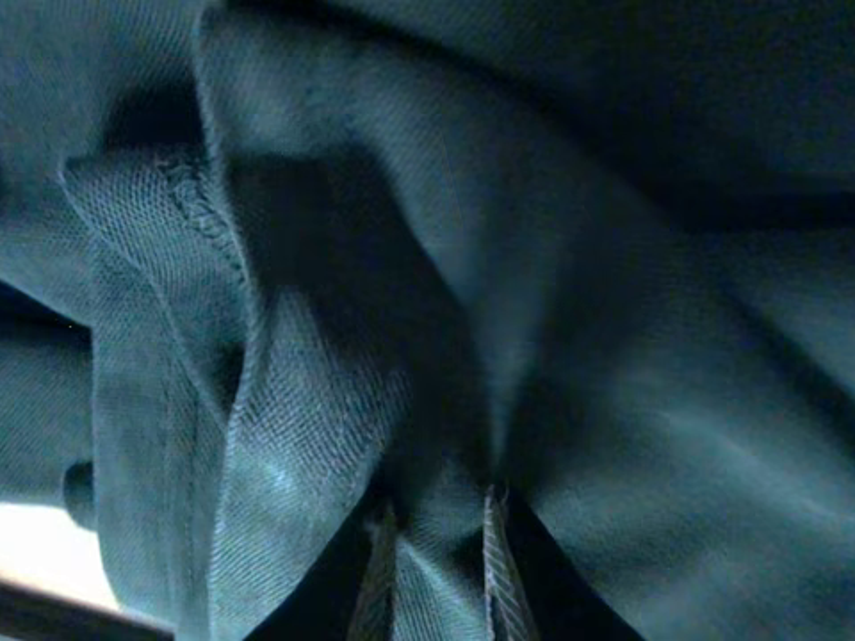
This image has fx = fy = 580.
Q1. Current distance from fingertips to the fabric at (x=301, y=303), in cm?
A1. 4.3 cm

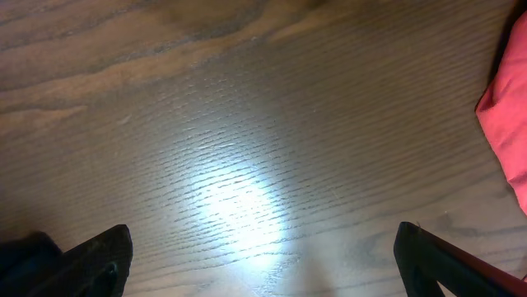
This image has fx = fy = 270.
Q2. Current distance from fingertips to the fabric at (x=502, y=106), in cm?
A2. 21.2 cm

